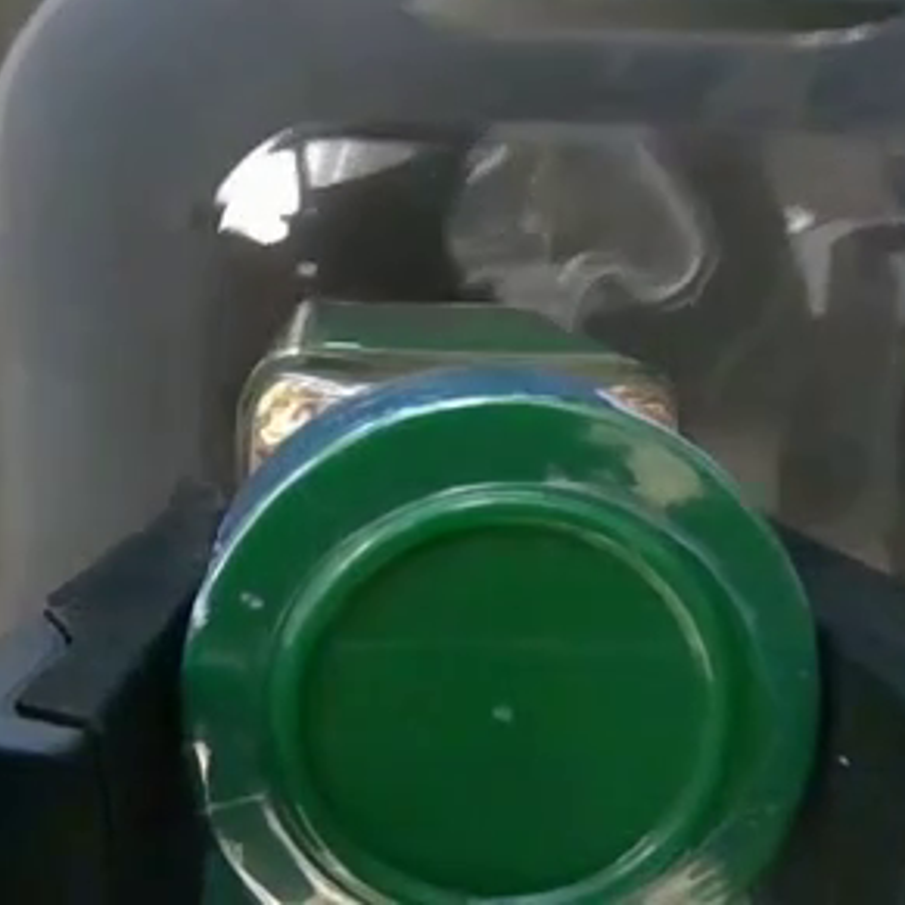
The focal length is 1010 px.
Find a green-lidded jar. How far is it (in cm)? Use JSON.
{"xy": [499, 688], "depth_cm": 6.6}
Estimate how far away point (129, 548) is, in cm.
8.5
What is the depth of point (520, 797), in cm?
6.7
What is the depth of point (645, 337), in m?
0.177
